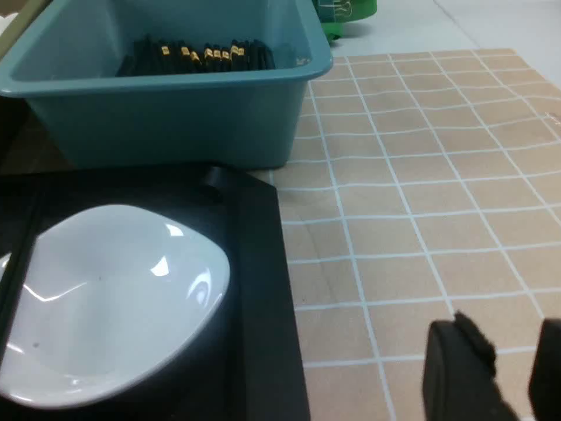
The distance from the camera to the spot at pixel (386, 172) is 43 cm.
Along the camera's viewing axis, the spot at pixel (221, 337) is 30 cm out.
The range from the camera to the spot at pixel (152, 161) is 42 cm.
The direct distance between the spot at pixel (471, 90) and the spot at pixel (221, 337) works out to 39 cm.
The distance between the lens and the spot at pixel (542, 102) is 53 cm.
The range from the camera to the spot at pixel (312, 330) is 30 cm.
